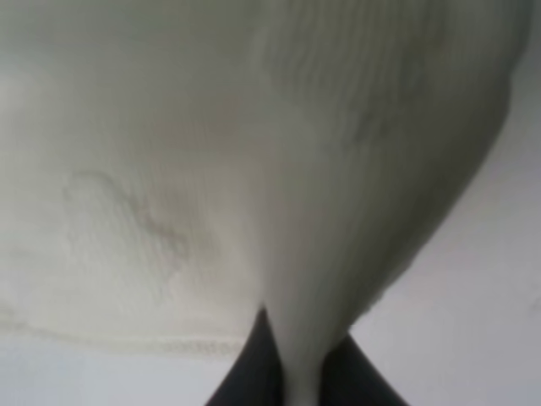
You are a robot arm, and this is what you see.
1. What's the depth of the surface at (508, 385) in this frame?
A. 21.2 cm
B. 14.5 cm
C. 10.0 cm
B
2. What's the depth of the surface at (445, 361) in this frame?
A. 9.7 cm
B. 14.4 cm
B
3. What's the depth of the surface at (505, 350) in this frame?
A. 20.1 cm
B. 14.0 cm
B
4. What's the depth of the surface at (461, 187) in this frame?
A. 6.9 cm
B. 12.5 cm
B
5. What's the depth of the surface at (434, 378) in this frame?
A. 14.7 cm
B. 9.4 cm
C. 36.2 cm
D. 23.1 cm
A
6. What's the depth of the surface at (521, 58) in this frame?
A. 7.4 cm
B. 24.5 cm
C. 16.4 cm
D. 11.0 cm
D
